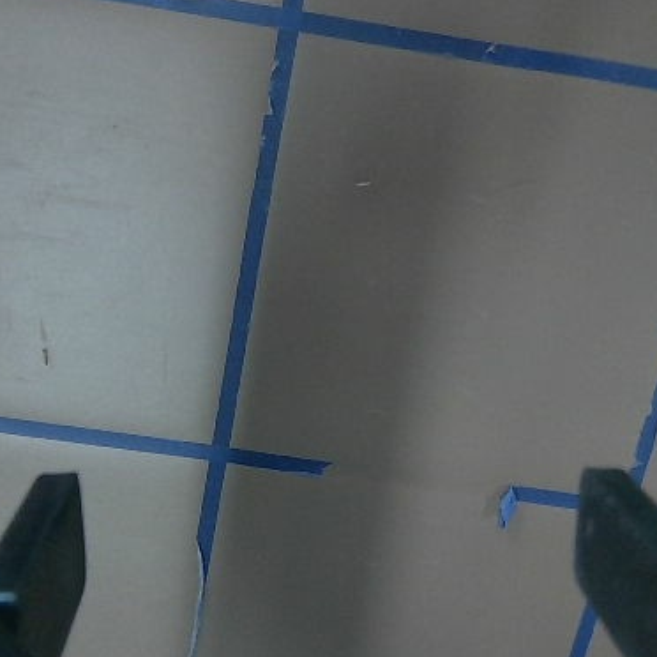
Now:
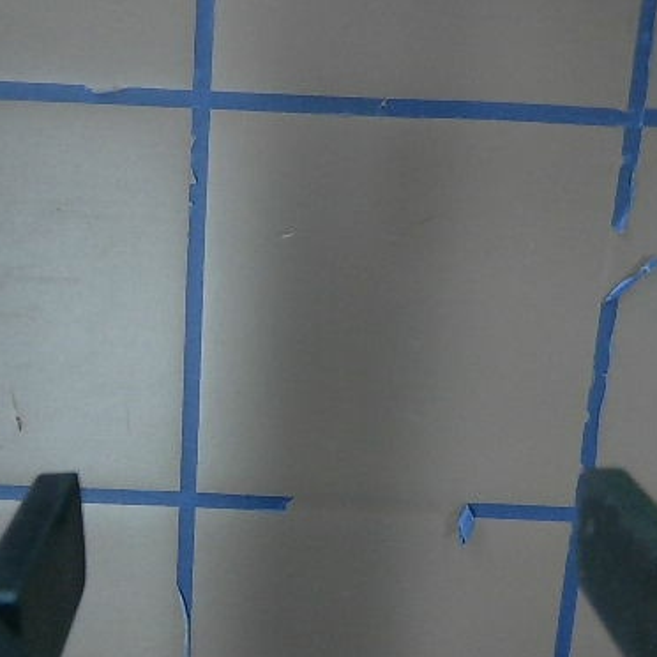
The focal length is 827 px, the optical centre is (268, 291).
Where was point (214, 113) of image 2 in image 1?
[302, 38]
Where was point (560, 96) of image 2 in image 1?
out of view
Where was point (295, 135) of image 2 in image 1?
[389, 72]
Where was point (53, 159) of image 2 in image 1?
[115, 69]
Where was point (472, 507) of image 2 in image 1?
[516, 491]
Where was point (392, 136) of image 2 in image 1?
[495, 87]
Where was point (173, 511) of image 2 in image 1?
[203, 464]
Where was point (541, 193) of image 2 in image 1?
[645, 168]
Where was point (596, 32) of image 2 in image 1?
out of view
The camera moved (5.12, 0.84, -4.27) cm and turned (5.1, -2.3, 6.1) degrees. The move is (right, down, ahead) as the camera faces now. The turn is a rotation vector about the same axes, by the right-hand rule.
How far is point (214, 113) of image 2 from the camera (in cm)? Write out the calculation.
In image 1: (302, 38)
Lens distortion: small
With the camera's turn undone = (302, 38) rotated by (-5.1, 2.3, -6.1) degrees = (311, 112)
Shift in x = 311 - 214 = 97 px
Pixels from centre = 311 - 268 = 43 px
Depth = (focal length * move right - pixels from centre * move ahead) / shift = (827 * 5.12 - 43 * (-4.27)) / 97 = (4234.24 - (-183.61)) / 97 = 4417.85 / 97 = 45.5 cm
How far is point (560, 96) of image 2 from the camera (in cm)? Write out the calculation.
In image 1: out of view, so can't triangulate
Depth ~ 45.1 cm
